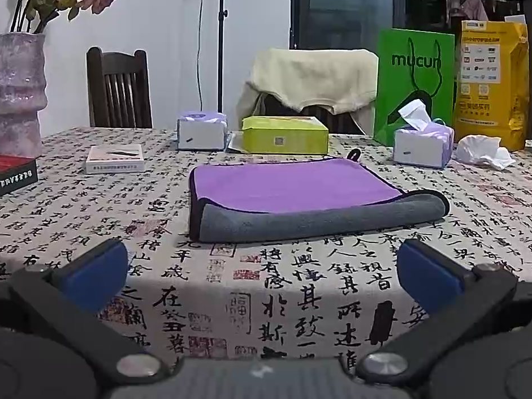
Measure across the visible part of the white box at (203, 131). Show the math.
Actual size ≈ 10.1 cm
Opposite edges: (177, 131), (227, 131)
Size in pixels = 227 − 177 = 50 px
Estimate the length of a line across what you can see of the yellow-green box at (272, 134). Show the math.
Actual size ≈ 16.8 cm
Opposite edges: (242, 134), (328, 135)
Size in pixels = √((328 − 242)² + (135 − 134)²) = 86 px
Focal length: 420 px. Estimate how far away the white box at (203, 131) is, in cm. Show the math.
Distance from the camera = focal length × actual size ÷ size in pixels = 420 × 10.1 ÷ 50 = 84.8 cm
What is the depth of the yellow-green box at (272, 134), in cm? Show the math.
Distance from the camera = focal length × actual size ÷ size in pixels = 420 × 16.8 ÷ 86 = 82.0 cm
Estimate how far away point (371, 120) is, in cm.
177.2
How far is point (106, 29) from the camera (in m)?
1.302
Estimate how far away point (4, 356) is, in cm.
5.2
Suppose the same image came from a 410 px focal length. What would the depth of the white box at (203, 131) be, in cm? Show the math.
Distance from the camera = focal length × actual size ÷ size in pixels = 410 × 10.1 ÷ 50 = 82.8 cm
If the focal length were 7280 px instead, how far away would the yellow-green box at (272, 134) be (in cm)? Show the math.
Distance from the camera = focal length × actual size ÷ size in pixels = 7280 × 16.8 ÷ 86 = 1422.1 cm
